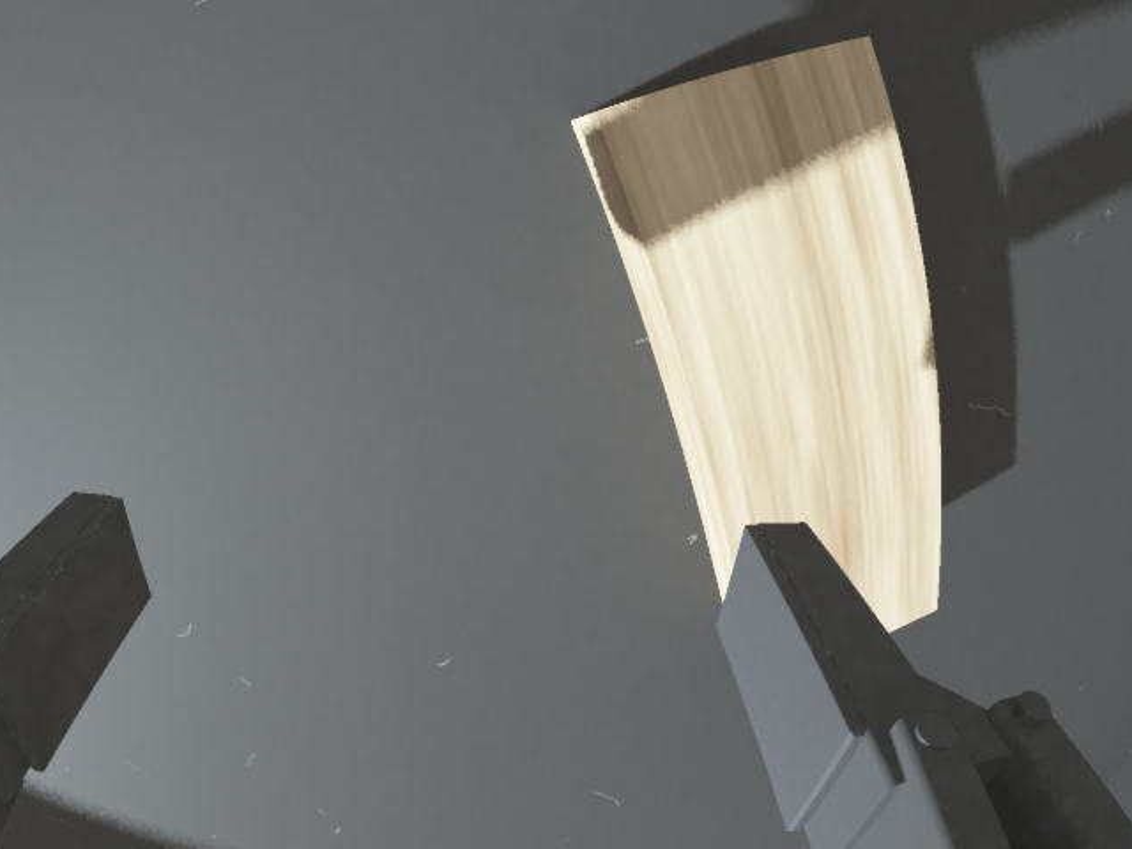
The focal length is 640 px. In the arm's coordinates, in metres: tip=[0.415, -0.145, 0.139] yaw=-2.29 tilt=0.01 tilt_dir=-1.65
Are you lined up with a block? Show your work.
Block: at (787, 308)
Spot straight below the gripper: (451, 384)
Error right in the image ≈ 0.067 m
Error up in the image ≈ 0.032 m
Image right, in the arm's axes = (cos(yaw), sin(yaw)) = (cos(-2.29), sin(-2.29)) = (-0.659, -0.752)
Image up, in the arm's axes = (-sin(yaw), cos(yaw)) = (0.752, -0.659)
Move = error right × image right + error up × image up = 0.067 × (-0.659, -0.752) + 0.032 × (0.752, -0.659) = (-0.020, -0.071) m
New position = tip + move = (0.415, -0.145) + (-0.020, -0.071) = (0.395, -0.216) m
Length of the move = √((-0.020)² + (-0.071)²) = 0.074 m
Lined up (within 0.02 m)? 0.074 ≥ 0.02, so no
